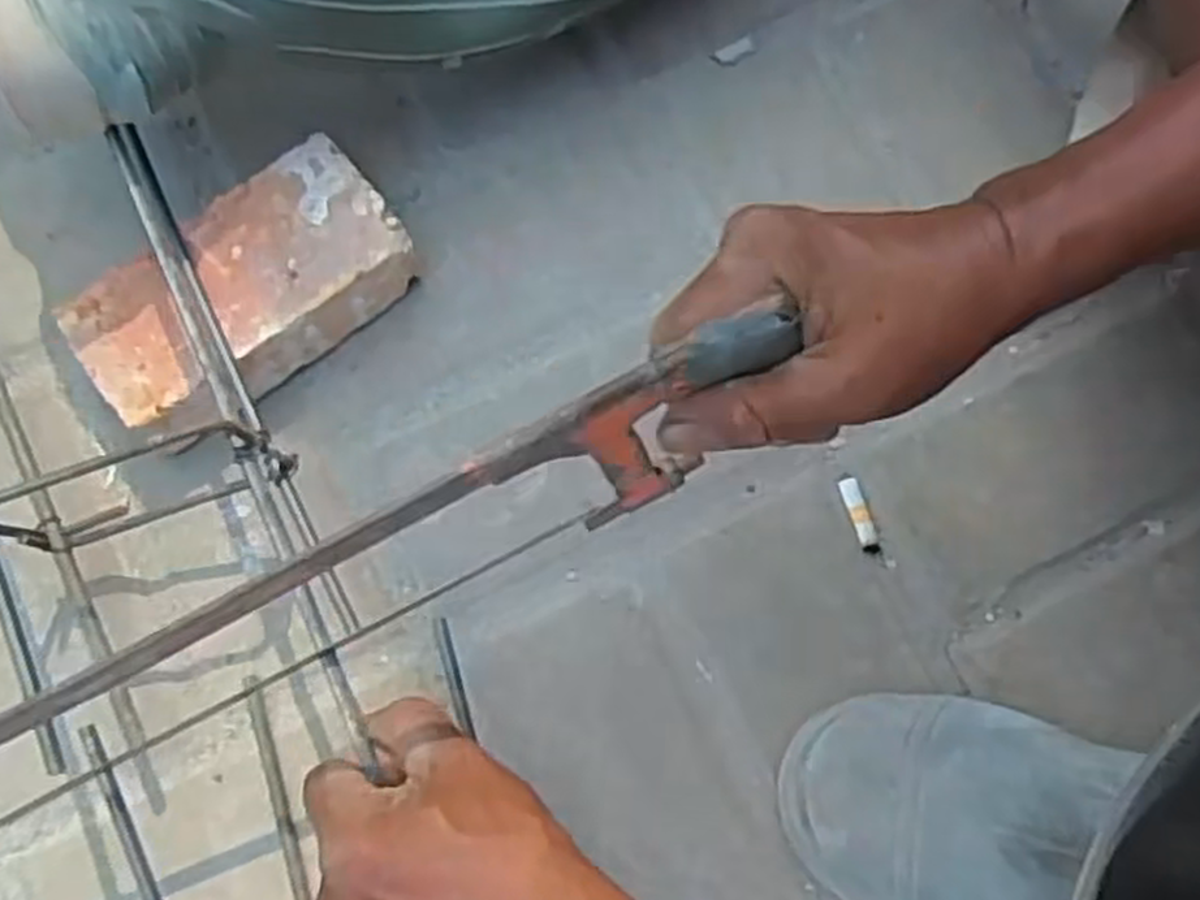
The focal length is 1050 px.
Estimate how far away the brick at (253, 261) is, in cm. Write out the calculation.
Opposite edges: (99, 392), (384, 197)
Real size ≈ 16.8 cm
Size in pixels = sqrt((384 - 99)^2 + (392 - 197)^2) = 345 px
Distance from the camera = focal length * real size / size in pixels = 1050 * 16.8 / 345 = 51.1 cm
